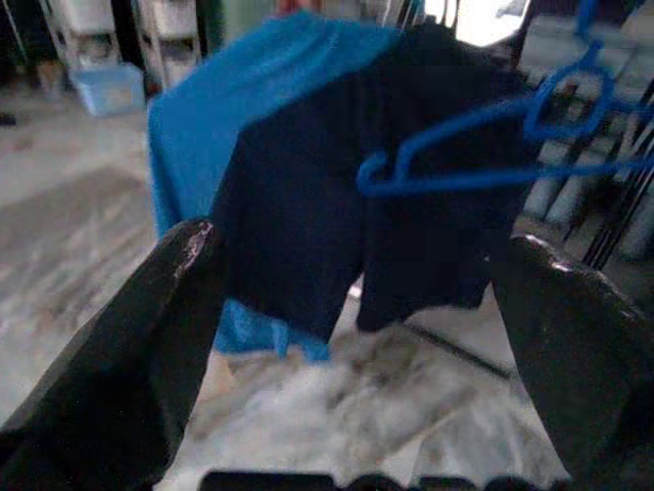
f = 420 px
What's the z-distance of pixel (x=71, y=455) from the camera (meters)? 0.069 meters
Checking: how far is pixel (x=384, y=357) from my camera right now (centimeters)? 103.7 centimeters
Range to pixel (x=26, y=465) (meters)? 0.068 meters
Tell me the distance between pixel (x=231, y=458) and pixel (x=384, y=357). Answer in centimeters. 42.4 centimeters
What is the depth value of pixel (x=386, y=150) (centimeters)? 40.4 centimeters
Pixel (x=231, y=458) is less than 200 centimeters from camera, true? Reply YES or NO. YES
